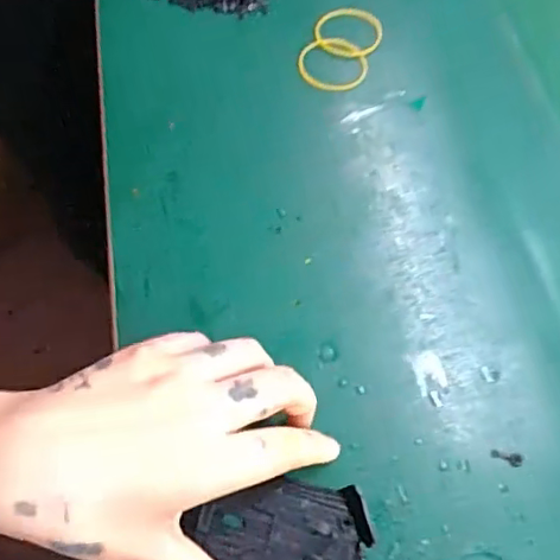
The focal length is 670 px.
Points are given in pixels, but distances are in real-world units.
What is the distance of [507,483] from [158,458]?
17.5 cm

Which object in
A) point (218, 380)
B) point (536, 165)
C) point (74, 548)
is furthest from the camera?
point (536, 165)

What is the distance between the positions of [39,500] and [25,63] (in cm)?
68.7

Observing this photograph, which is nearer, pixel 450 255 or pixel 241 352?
pixel 241 352

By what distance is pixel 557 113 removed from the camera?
0.463m

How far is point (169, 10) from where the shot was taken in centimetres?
49.1

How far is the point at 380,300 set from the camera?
388mm

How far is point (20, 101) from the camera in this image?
2.934ft

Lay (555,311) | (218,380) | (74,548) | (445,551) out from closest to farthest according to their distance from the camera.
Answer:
(74,548), (218,380), (445,551), (555,311)

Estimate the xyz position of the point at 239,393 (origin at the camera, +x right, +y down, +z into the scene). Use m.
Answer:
(-0.018, 0.049, 0.299)

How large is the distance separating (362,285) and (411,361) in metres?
0.050

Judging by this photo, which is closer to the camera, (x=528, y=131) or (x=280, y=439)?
(x=280, y=439)

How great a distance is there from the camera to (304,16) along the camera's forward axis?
48.4cm

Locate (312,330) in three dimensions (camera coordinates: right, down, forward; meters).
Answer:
(0.017, 0.027, 0.381)

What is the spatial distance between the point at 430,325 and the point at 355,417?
6.7cm

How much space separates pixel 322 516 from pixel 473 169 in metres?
0.230

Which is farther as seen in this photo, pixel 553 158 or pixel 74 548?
pixel 553 158

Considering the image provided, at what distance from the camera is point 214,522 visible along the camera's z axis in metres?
0.335

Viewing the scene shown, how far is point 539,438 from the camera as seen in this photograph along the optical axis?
35.8 cm

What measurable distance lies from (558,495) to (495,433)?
3.8 cm

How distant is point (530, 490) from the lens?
13.70 inches

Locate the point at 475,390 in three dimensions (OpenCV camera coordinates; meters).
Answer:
(0.101, 0.057, 0.369)

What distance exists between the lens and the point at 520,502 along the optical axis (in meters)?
0.346
